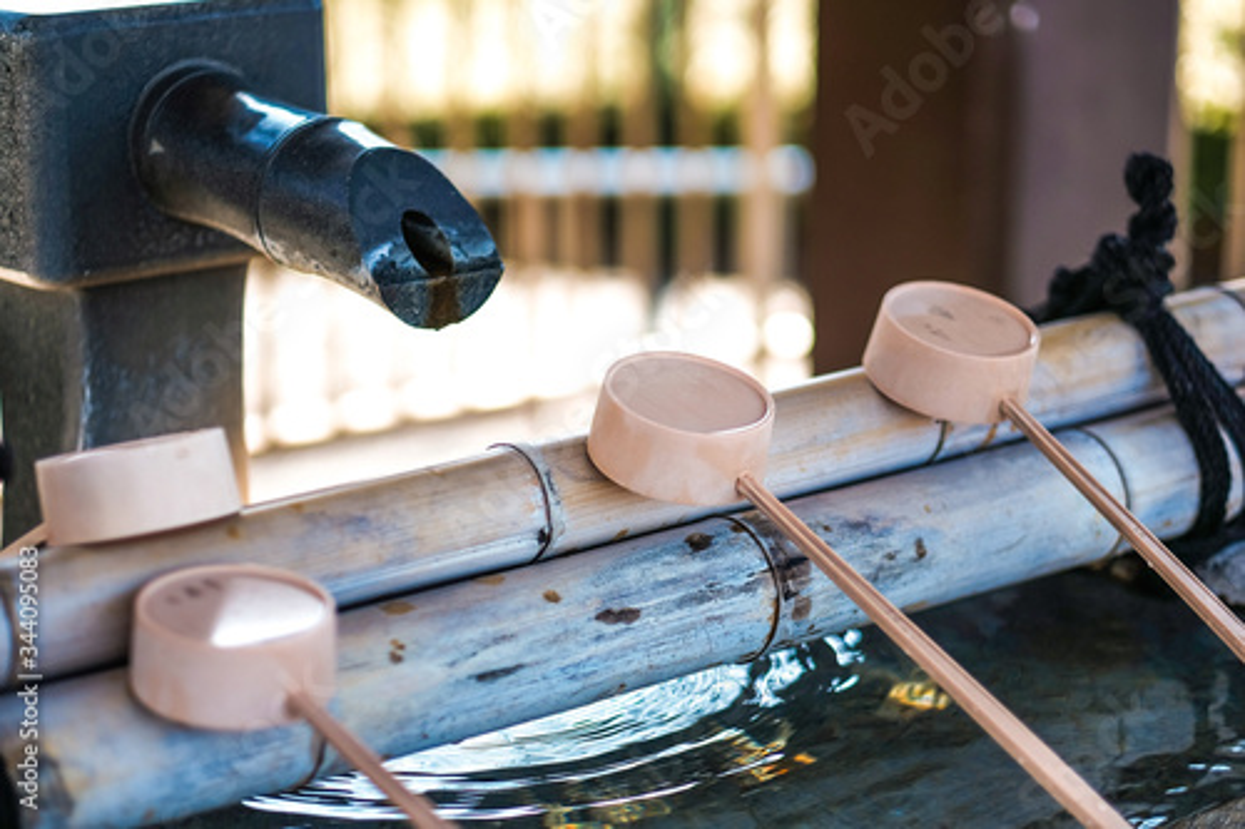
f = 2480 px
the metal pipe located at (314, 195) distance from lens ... 43.9 inches
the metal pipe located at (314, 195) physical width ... 2.8 inches
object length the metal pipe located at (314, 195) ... 7.1 inches
